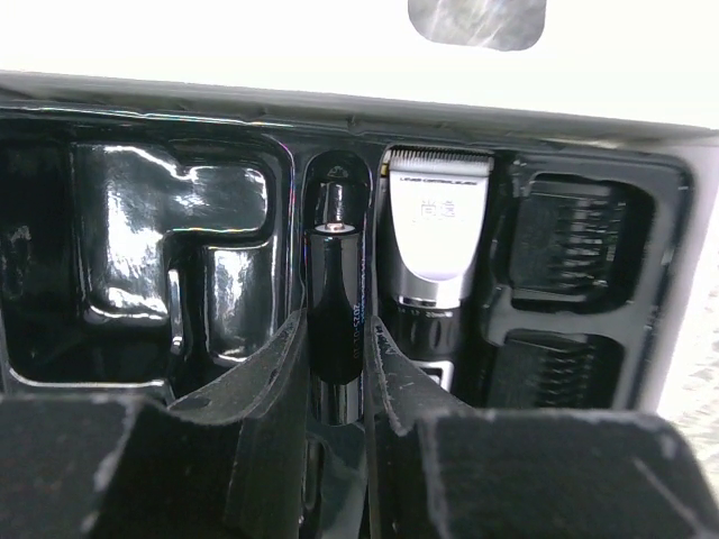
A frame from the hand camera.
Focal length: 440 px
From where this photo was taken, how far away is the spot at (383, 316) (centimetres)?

It's roughly 17.7 centimetres from the lens.

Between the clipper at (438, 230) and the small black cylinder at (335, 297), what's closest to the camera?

The small black cylinder is the nearer one.

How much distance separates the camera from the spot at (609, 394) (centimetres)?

Approximately 18.5 centimetres.

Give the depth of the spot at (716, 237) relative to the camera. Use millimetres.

The depth is 161 millimetres.

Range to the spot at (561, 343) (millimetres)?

179 millimetres, roughly.

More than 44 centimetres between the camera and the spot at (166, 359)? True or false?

false

